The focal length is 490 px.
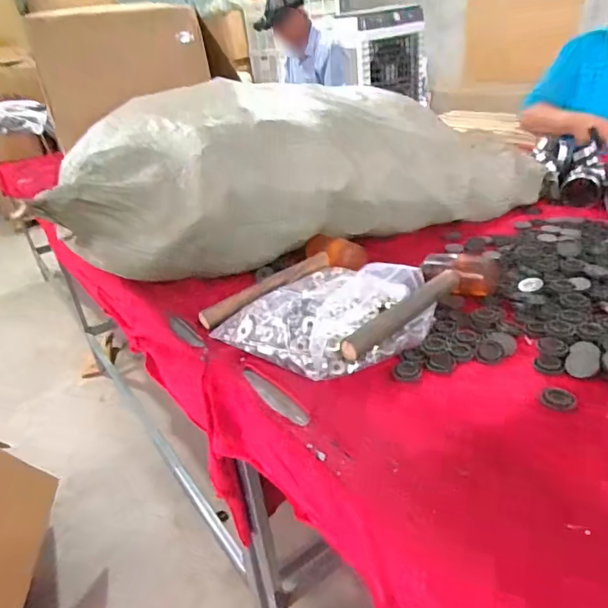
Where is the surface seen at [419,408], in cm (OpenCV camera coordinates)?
(12.5, 11.4, 52.8)

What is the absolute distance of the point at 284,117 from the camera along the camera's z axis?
847 mm

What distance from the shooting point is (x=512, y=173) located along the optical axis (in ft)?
3.392

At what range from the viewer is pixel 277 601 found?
0.895m

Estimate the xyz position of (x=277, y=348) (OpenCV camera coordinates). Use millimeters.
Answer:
(-33, 56, 614)

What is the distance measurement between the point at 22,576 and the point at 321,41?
2.431 meters

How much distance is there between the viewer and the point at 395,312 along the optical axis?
0.642 meters

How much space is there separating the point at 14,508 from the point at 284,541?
57.1cm

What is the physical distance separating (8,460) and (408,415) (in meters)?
0.913

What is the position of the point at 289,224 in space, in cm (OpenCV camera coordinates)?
(-2.5, -13.6, 83.0)

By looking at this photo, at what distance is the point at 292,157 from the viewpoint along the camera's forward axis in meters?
0.816

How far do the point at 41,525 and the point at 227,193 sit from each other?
2.712 feet

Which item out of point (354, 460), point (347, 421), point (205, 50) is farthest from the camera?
point (205, 50)

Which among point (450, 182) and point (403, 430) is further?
point (450, 182)

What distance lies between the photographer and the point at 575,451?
1.502ft

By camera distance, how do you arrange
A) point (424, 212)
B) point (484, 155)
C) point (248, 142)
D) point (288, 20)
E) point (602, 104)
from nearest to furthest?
point (248, 142)
point (424, 212)
point (484, 155)
point (602, 104)
point (288, 20)

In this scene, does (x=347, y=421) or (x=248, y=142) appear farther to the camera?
(x=248, y=142)

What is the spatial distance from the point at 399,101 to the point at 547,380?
71.6 cm

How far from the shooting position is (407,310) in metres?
0.643

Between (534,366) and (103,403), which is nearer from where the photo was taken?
(534,366)

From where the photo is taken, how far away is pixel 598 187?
989 mm

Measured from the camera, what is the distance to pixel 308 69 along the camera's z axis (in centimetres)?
263.2

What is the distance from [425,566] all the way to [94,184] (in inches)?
23.45
